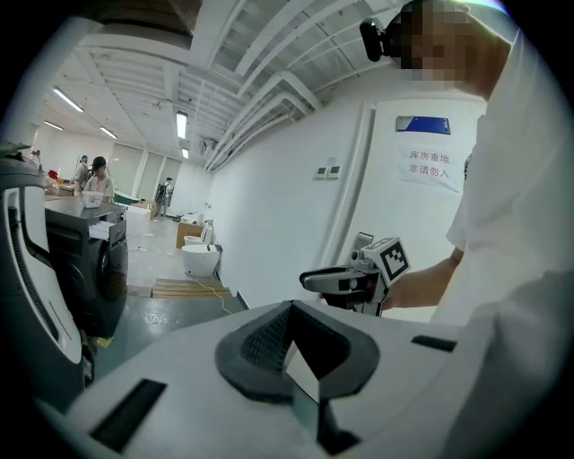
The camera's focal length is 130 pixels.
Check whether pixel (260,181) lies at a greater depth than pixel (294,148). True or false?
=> True.
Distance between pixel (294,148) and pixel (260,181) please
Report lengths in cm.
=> 59.3 cm.
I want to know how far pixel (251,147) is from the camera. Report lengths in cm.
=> 213.4 cm.
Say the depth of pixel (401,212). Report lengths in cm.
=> 47.7 cm.
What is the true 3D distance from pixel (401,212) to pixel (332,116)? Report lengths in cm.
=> 97.0 cm.
